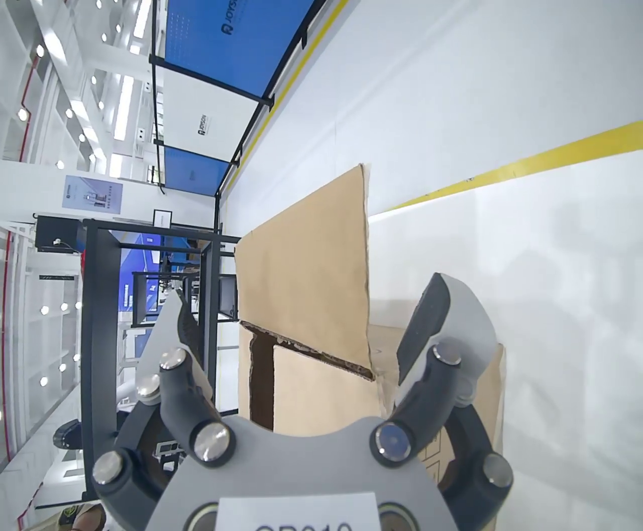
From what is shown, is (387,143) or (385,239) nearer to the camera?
(385,239)

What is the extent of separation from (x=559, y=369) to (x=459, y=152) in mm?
918

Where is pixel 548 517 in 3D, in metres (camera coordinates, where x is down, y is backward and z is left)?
(0.206, -0.174, -0.195)

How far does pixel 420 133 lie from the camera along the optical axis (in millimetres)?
1017

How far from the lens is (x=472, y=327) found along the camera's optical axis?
0.08 meters

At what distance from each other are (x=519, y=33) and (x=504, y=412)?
1108 mm

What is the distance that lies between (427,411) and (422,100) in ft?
4.22

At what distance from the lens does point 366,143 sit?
51.33 inches

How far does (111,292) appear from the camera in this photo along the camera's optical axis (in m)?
0.85

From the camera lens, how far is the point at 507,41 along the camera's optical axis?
71.8 cm

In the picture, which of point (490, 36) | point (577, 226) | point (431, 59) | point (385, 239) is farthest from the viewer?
point (431, 59)

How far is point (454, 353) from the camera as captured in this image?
7.1 cm

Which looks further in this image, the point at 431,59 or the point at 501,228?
the point at 431,59

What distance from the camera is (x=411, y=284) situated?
30.9 cm

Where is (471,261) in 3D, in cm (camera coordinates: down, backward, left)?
(-0.4, -24.5, -16.1)

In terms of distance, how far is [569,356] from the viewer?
0.17 m

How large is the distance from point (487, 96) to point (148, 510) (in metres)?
1.16
